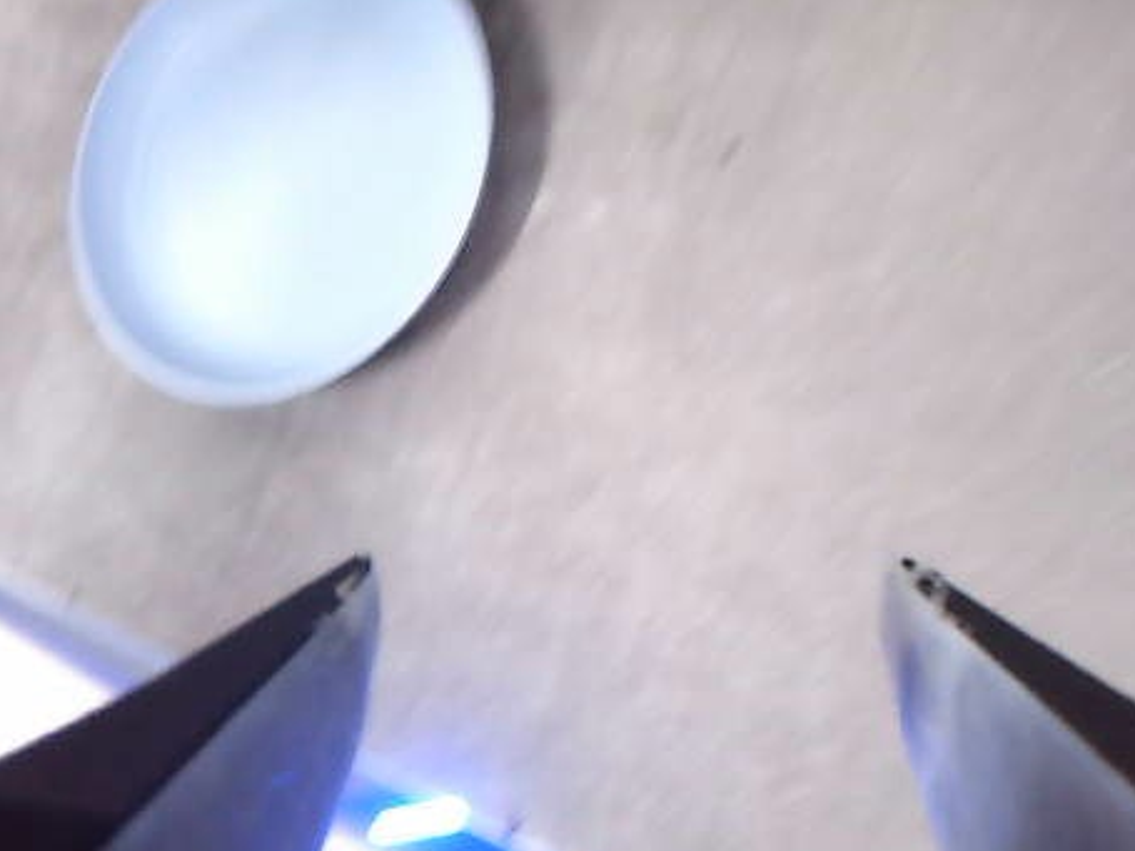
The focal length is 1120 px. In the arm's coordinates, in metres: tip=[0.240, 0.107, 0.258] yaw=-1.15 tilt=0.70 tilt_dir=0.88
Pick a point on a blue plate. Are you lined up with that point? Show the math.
Blue plate: pixel (285, 148)
Spot straight below the gripper: (928, 651)
Gap right in the picture ~ -0.249 m
Gap up in the picture ~ 0.201 m
Picture right, in the arm's axes = (cos(yaw), sin(yaw)) = (cos(-1.15), sin(-1.15)) = (0.408, -0.913)
Picture up, in the arm's axes = (-sin(yaw), cos(yaw)) = (0.913, 0.408)
Move = gap right * picture right + gap up * picture up = -0.249 * (0.408, -0.913) + 0.201 * (0.913, 0.408) = (0.082, 0.309) m
New position = tip + move = (0.240, 0.107) + (0.082, 0.309) = (0.322, 0.416) m
Distance to move = sqrt(0.082**2 + 0.309**2) = 0.320 m
Lined up (within 0.02 m)? 0.320 >= 0.02, so no
